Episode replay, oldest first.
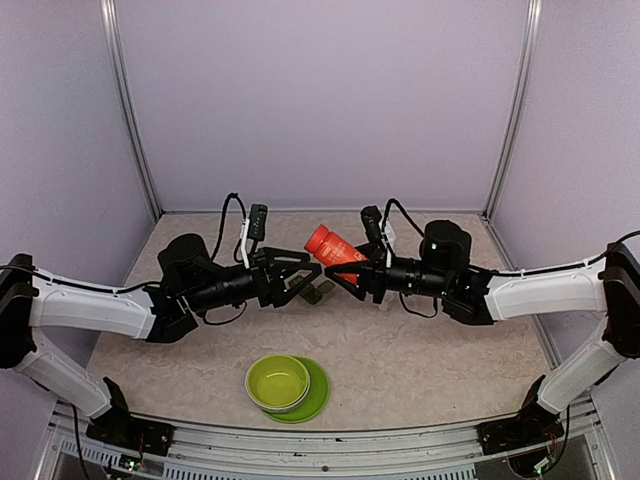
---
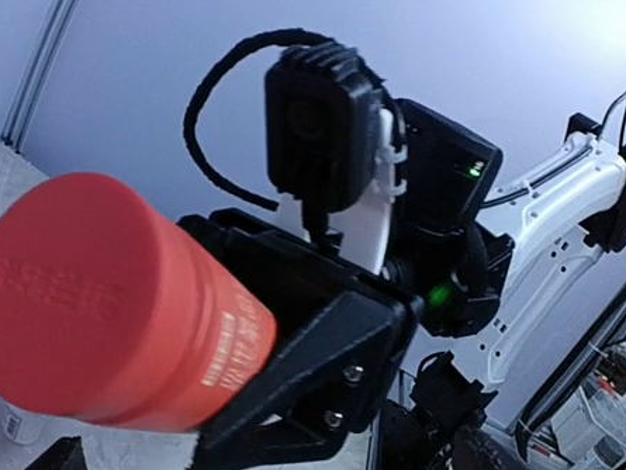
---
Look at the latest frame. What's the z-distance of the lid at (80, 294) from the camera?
7.9 centimetres
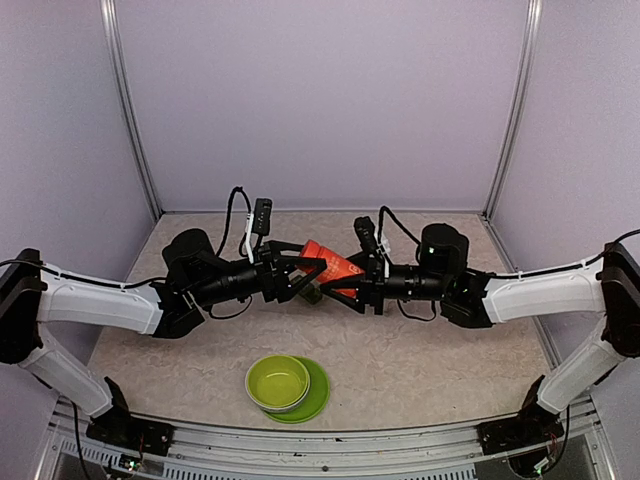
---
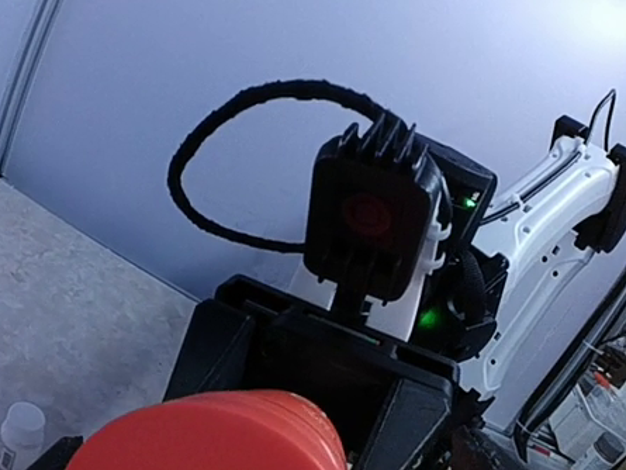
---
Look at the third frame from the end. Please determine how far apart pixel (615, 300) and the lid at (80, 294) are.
80.7 centimetres
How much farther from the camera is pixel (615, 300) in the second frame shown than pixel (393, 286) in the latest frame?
53.4 centimetres
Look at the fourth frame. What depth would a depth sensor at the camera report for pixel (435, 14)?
62.5 centimetres
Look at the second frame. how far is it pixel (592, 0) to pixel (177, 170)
67.9 centimetres
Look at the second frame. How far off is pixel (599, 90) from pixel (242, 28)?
52.9 centimetres
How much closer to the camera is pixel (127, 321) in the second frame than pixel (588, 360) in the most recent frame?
62.6 centimetres
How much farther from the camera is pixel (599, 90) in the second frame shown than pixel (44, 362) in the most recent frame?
19.3 centimetres
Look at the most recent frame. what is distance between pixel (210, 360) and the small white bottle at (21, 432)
23.5 centimetres
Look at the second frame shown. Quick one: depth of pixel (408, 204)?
25.6 centimetres
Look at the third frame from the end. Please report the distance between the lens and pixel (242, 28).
67.2 centimetres
